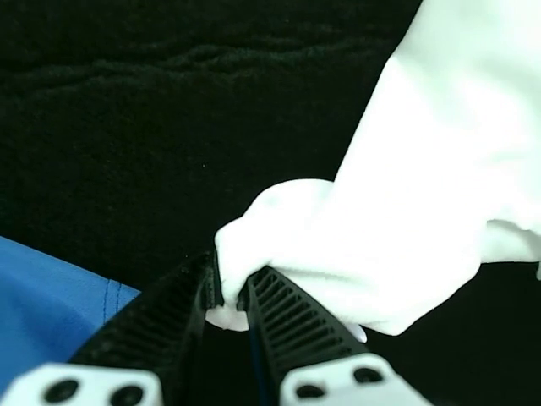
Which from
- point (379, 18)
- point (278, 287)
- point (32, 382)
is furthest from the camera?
point (379, 18)

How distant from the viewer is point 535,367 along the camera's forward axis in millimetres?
204

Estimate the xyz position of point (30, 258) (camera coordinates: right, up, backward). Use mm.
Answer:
(-109, -29, -182)

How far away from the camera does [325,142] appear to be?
7.11 inches

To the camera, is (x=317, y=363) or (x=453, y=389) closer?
(x=317, y=363)

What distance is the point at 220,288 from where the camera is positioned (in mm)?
125

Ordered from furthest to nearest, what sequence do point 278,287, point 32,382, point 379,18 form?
point 379,18, point 278,287, point 32,382

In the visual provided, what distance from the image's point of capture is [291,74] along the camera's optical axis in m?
0.17

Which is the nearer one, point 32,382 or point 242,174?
point 32,382

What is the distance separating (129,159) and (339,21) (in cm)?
11.3

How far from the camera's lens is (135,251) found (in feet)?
0.65

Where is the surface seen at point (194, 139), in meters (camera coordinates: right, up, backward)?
(-0.031, 0.027, -0.180)

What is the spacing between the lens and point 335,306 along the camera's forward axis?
139mm

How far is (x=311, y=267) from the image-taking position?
0.438 feet

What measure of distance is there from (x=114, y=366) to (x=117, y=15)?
142 mm

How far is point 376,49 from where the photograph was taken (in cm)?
16.9

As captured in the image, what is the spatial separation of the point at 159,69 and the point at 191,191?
0.188 ft

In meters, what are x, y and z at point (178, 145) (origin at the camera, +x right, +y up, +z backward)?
(-0.039, 0.024, -0.181)

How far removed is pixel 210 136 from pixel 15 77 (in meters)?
0.09

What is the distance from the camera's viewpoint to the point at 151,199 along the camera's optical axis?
0.19 metres

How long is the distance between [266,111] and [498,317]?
157 millimetres

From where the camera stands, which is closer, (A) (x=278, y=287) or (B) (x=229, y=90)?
(A) (x=278, y=287)
